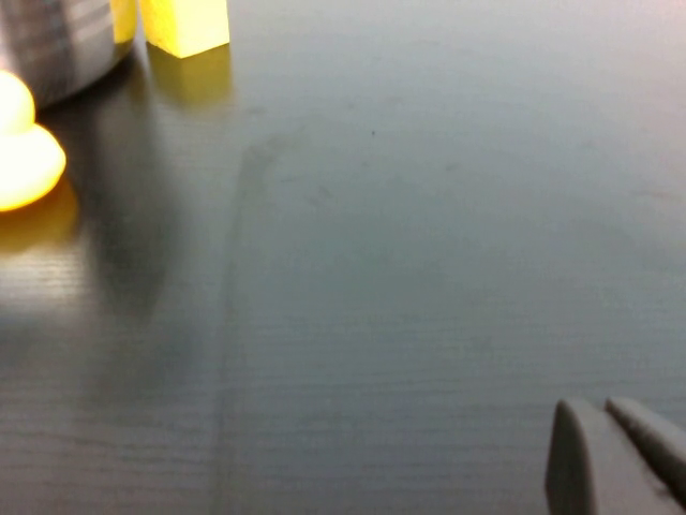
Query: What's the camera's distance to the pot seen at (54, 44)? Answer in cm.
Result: It's roughly 33.5 centimetres from the lens.
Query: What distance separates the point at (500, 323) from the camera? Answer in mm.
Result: Approximately 286 millimetres.
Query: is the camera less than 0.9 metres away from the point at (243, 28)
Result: yes
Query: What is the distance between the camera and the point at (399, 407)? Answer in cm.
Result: I'd estimate 24.8 centimetres.
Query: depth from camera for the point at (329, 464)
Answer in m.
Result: I'd estimate 0.227 metres.
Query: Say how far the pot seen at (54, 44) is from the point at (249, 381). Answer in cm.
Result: Just about 21.4 centimetres.
